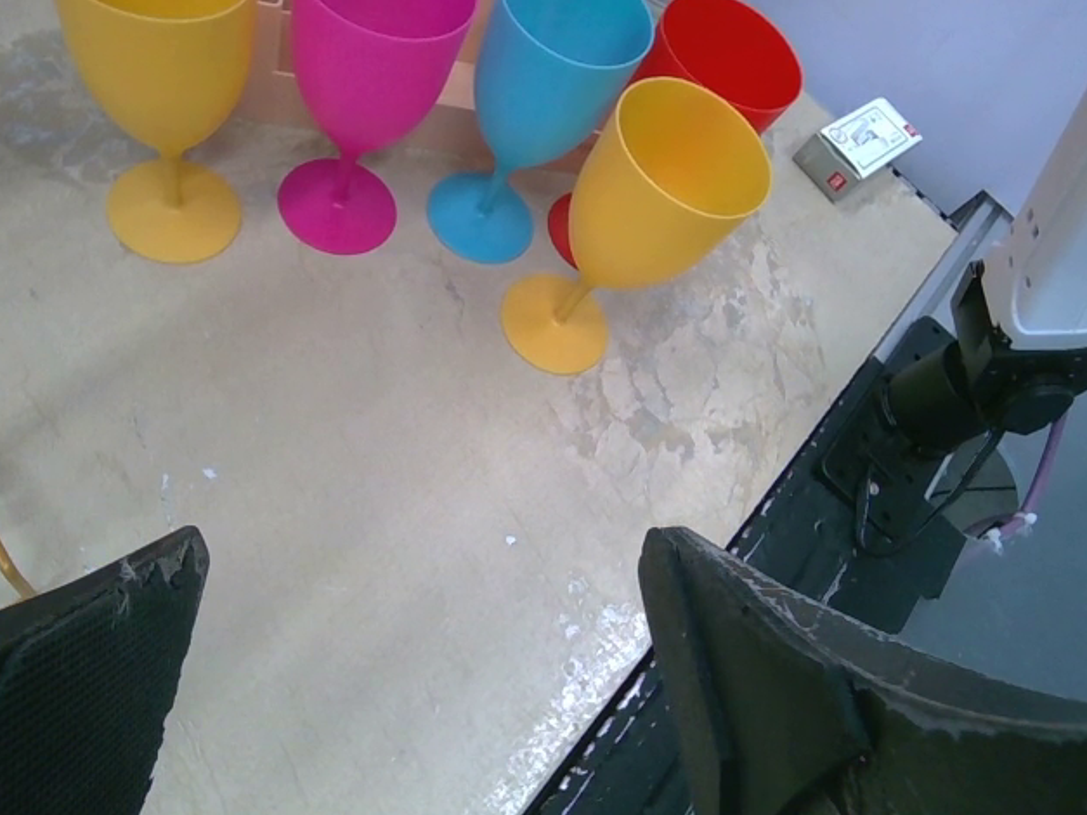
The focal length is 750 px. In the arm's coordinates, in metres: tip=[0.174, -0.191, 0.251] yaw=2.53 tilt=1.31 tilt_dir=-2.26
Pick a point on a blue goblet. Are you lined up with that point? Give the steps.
Blue goblet: at (555, 80)
Where the gripper would land if lowered vertically: (319, 686)
Gap right in the image ≈ 0.072 m
Gap up in the image ≈ 0.257 m
Image right, in the arm's axes = (cos(yaw), sin(yaw)) = (cos(2.53), sin(2.53)) = (-0.819, 0.574)
Image up, in the arm's axes = (-sin(yaw), cos(yaw)) = (-0.574, -0.819)
Move = gap right · image right + gap up · image up = 0.072 · (-0.819, 0.574) + 0.257 · (-0.574, -0.819) = (-0.206, -0.169) m
Target = tip + move = (0.174, -0.191) + (-0.206, -0.169) = (-0.032, -0.360) m
Length of the move = √((-0.206)² + (-0.169)²) = 0.266 m
Lined up (within 0.02 m)? 0.266 ≥ 0.02, so no
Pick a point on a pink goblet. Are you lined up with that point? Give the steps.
Pink goblet: at (377, 40)
Where the gripper would land if lowered vertically: (319, 686)
Gap right in the image ≈ -0.015 m, after correcting for the viewing angle (in raw pixels, the point is right of the landing spot)
Gap up in the image ≈ 0.240 m
Image right, in the arm's axes = (cos(yaw), sin(yaw)) = (cos(2.53), sin(2.53)) = (-0.819, 0.574)
Image up, in the arm's axes = (-sin(yaw), cos(yaw)) = (-0.574, -0.819)
Move = gap right · image right + gap up · image up = -0.015 · (-0.819, 0.574) + 0.240 · (-0.574, -0.819) = (-0.125, -0.205) m
Target = tip + move = (0.174, -0.191) + (-0.125, -0.205) = (0.049, -0.396) m
Length of the move = √((-0.125)² + (-0.205)²) = 0.240 m
Lined up (within 0.02 m)? 0.240 ≥ 0.02, so no
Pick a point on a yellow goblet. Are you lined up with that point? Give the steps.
Yellow goblet: at (652, 228)
Where the gripper would land if lowered vertically: (319, 686)
Gap right in the image ≈ 0.120 m
Gap up in the image ≈ 0.186 m
Image right, in the arm's axes = (cos(yaw), sin(yaw)) = (cos(2.53), sin(2.53)) = (-0.819, 0.574)
Image up, in the arm's axes = (-sin(yaw), cos(yaw)) = (-0.574, -0.819)
Move = gap right · image right + gap up · image up = 0.120 · (-0.819, 0.574) + 0.186 · (-0.574, -0.819) = (-0.205, -0.083) m
Target = tip + move = (0.174, -0.191) + (-0.205, -0.083) = (-0.031, -0.274) m
Length of the move = √((-0.205)² + (-0.083)²) = 0.221 m
Lined up (within 0.02 m)? 0.221 ≥ 0.02, so no
